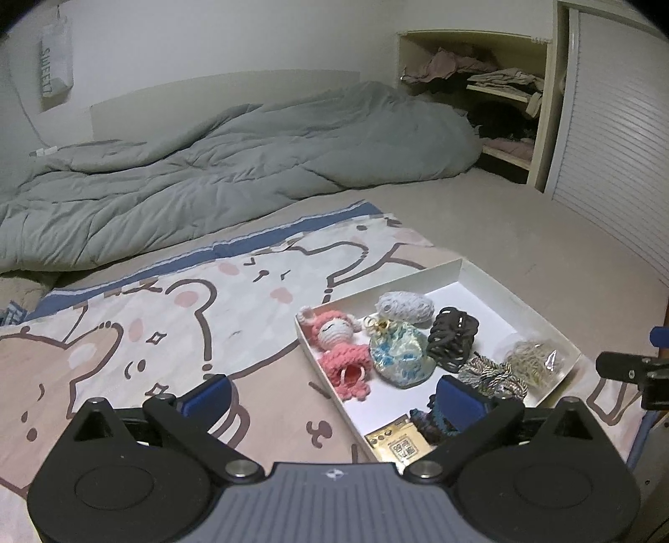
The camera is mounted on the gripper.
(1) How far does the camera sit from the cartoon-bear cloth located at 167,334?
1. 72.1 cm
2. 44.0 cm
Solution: 2
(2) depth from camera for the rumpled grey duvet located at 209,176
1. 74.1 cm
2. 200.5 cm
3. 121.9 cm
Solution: 1
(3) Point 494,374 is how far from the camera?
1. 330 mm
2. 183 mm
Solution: 1
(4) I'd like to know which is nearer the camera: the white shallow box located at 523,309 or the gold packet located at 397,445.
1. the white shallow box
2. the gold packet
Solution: 2
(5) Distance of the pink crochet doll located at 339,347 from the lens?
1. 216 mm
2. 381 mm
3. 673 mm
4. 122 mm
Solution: 2
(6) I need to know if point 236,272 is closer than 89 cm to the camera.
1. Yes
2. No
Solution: 1
